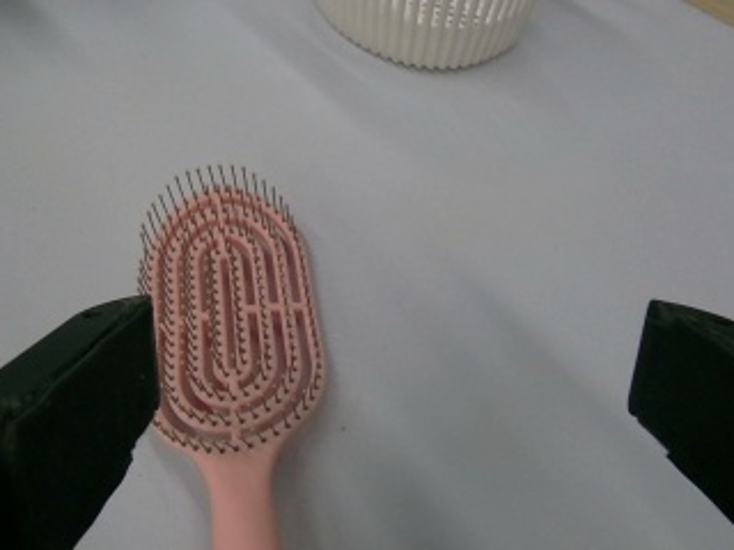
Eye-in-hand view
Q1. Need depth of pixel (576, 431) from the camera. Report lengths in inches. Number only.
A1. 7.9

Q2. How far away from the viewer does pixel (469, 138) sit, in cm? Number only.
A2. 27.8

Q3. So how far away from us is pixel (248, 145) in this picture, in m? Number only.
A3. 0.266

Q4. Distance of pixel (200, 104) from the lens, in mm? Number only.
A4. 280

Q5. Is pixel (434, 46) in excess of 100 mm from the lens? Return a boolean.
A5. True

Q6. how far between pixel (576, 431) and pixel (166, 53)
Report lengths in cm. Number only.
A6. 30.3

